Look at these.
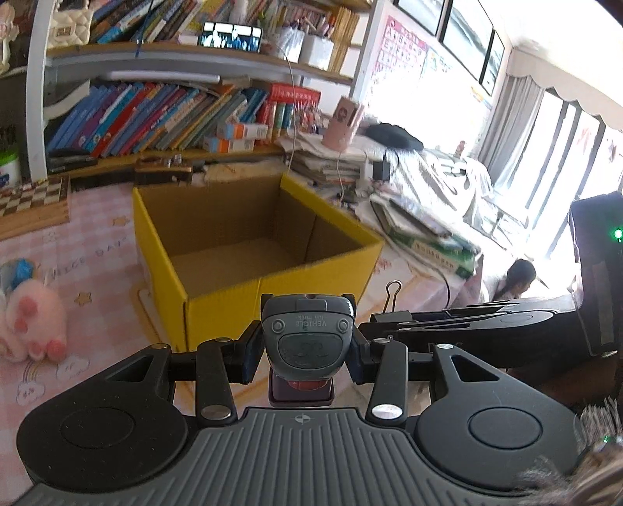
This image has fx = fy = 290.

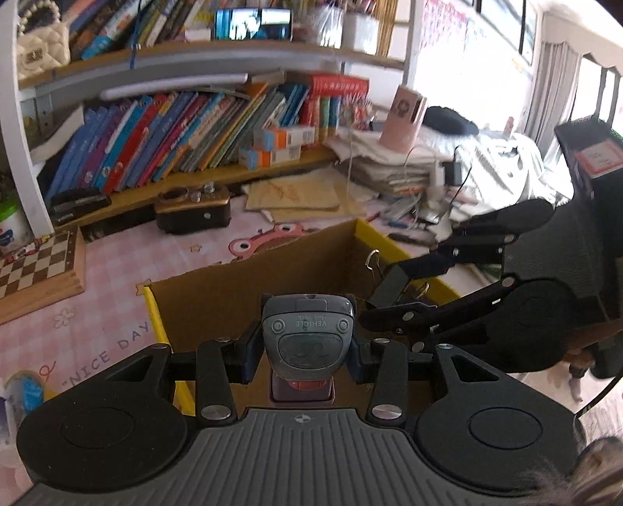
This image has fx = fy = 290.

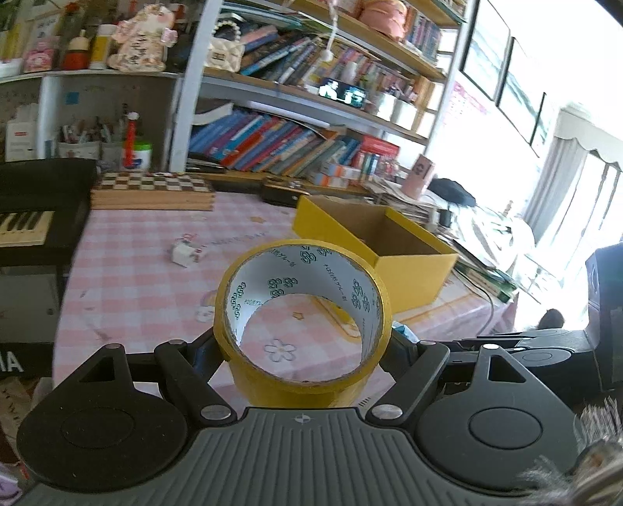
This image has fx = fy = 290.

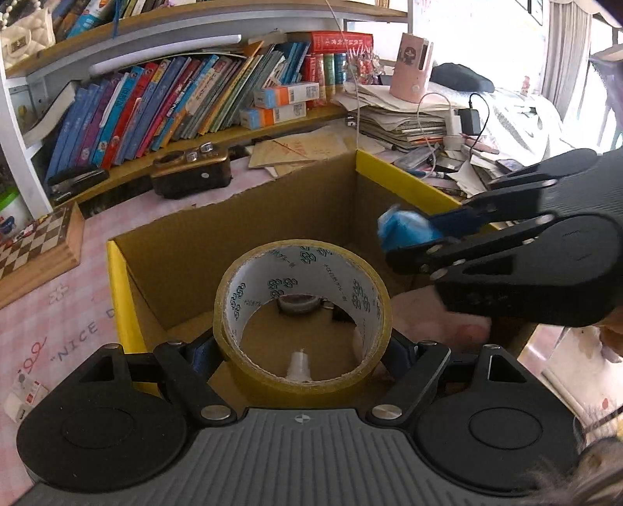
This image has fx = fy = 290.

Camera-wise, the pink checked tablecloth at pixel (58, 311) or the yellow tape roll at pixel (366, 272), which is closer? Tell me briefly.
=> Looks like the yellow tape roll.
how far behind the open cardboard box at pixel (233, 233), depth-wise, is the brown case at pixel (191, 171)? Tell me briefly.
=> That's about 18.4 cm.
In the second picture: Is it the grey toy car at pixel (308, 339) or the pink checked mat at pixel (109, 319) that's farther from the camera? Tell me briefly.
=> The pink checked mat sits farther back.
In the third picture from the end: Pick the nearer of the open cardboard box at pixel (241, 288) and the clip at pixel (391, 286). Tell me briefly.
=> The clip.
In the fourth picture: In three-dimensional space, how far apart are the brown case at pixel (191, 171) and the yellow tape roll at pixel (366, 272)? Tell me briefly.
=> Approximately 38.2 cm.
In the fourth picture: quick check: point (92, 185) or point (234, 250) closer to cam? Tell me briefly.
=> I'd say point (234, 250).
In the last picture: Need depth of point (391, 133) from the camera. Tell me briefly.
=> 54.4 cm, roughly.
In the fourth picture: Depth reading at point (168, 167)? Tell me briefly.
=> That's 41.7 cm.
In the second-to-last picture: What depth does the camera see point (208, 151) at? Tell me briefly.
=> The camera is 78.9 cm from point (208, 151).
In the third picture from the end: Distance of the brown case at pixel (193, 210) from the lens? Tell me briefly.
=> The brown case at pixel (193, 210) sits about 46.4 cm away.
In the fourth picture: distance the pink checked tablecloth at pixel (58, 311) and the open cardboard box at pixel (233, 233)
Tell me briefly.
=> About 27.5 cm apart.
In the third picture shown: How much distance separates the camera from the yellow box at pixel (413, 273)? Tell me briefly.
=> Maybe 43.3 cm.
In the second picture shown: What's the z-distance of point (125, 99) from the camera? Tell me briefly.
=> About 42.9 cm from the camera.
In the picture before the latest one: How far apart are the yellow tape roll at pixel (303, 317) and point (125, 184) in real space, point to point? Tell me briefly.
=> Best guess: 48.0 cm.
